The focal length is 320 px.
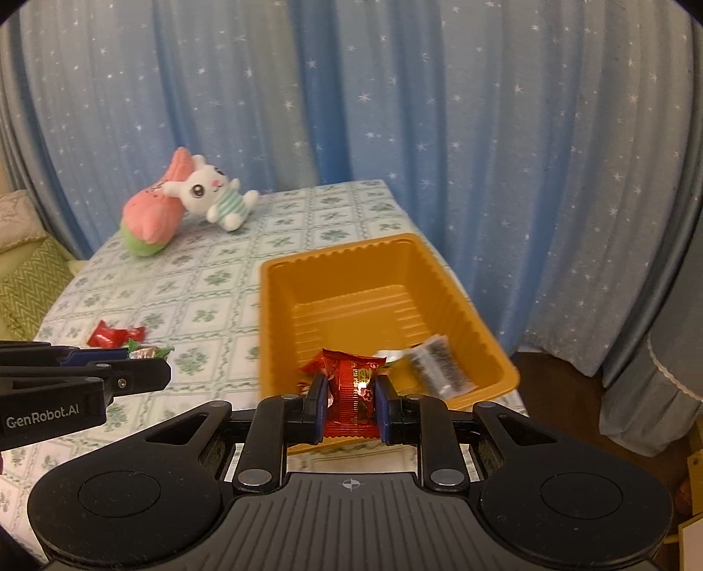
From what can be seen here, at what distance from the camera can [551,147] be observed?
0.67 metres

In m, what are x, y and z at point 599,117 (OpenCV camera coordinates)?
(0.703, -0.524, 0.611)

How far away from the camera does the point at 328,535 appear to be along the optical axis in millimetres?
43

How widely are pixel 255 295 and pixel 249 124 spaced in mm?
605

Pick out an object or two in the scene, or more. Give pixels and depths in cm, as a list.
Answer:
- orange tray (333, 257): 43.4 cm
- red snack packet (354, 395): 13.3 cm

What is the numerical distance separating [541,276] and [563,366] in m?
0.46

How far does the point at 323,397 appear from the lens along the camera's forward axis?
0.11 metres

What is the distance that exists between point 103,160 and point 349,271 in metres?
1.12

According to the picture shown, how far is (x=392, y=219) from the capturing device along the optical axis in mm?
617

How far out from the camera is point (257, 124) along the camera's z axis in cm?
79.9

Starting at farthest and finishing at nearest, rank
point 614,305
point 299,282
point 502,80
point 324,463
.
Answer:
point 614,305, point 502,80, point 299,282, point 324,463

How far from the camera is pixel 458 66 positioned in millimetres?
613

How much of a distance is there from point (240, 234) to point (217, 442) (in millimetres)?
625

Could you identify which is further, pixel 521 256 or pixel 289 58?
pixel 521 256

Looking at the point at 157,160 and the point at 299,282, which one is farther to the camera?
the point at 157,160

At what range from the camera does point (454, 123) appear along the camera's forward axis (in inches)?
28.32

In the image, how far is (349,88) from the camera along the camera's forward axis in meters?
0.70

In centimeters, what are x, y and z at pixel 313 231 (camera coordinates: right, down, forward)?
(-6.9, -13.9, 61.4)
